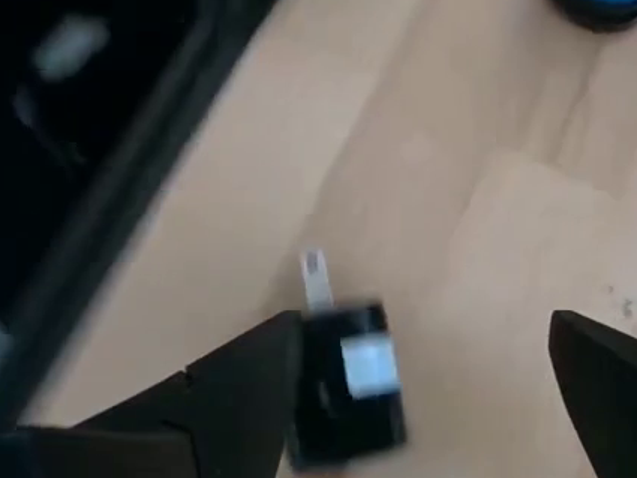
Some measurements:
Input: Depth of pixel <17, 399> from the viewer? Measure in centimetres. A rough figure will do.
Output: The depth is 16 centimetres.
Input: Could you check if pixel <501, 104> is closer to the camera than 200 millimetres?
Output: yes
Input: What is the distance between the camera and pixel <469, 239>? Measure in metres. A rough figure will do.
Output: Its depth is about 0.16 metres.
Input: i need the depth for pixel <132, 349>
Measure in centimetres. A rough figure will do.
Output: Close to 16 centimetres.
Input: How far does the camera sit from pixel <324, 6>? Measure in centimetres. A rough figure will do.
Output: Maybe 18 centimetres.
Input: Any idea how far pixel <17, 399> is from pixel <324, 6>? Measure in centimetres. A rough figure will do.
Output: Close to 16 centimetres.
